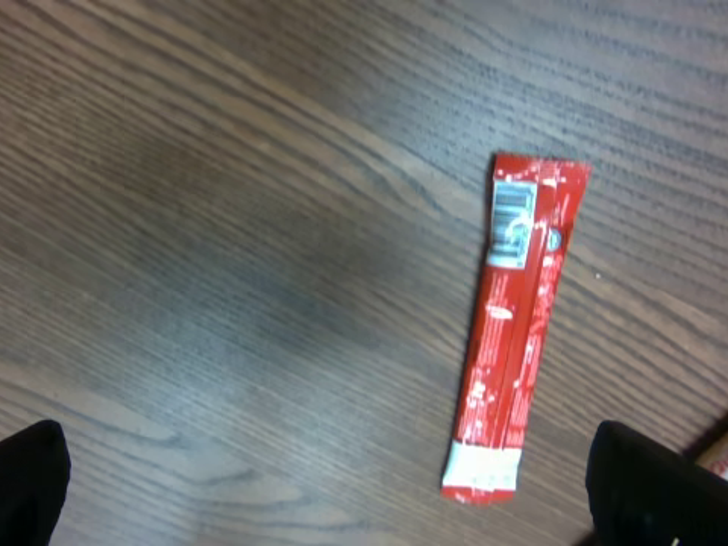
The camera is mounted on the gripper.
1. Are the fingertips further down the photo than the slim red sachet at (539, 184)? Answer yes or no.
Yes
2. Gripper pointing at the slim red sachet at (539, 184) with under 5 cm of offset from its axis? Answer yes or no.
No
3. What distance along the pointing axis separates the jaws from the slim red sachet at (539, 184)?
11.3 cm
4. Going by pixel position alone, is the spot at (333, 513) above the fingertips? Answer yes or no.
No
